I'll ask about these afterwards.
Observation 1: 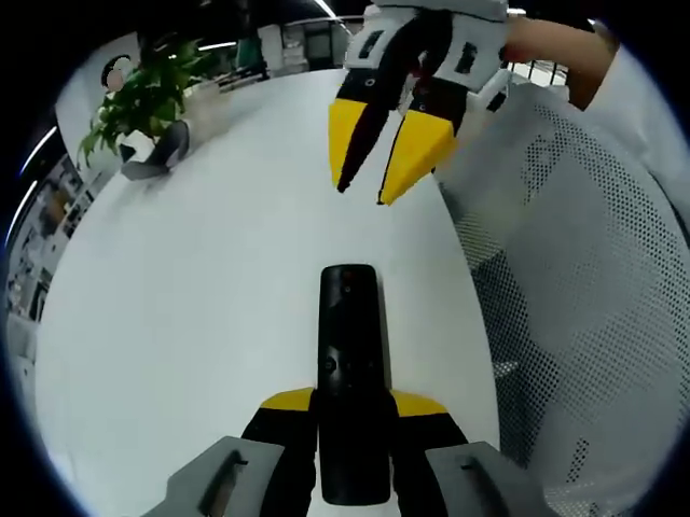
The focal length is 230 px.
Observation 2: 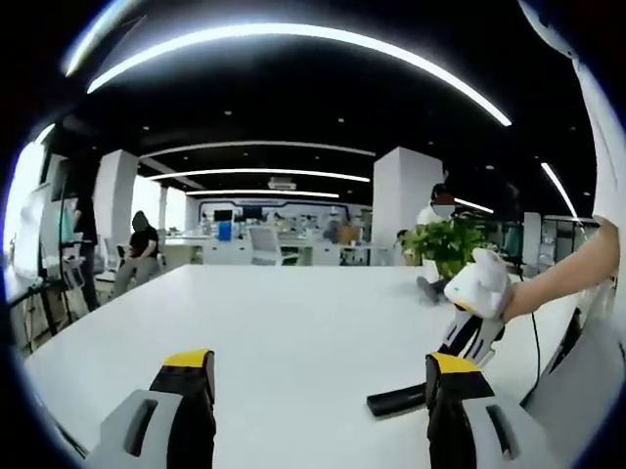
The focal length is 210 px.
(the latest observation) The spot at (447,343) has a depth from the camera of 24.4 cm.
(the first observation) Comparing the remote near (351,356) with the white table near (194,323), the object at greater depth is the white table.
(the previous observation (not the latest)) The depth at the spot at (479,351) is 13.2 cm.
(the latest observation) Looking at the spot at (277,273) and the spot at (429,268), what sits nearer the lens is the spot at (429,268).
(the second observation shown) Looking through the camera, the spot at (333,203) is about 527.0 cm away.
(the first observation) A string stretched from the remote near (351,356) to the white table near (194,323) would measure 13.0 cm.
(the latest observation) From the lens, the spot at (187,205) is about 466.2 cm away.
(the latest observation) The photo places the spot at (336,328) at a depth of 45.5 cm.
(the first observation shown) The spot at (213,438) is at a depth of 10.1 cm.
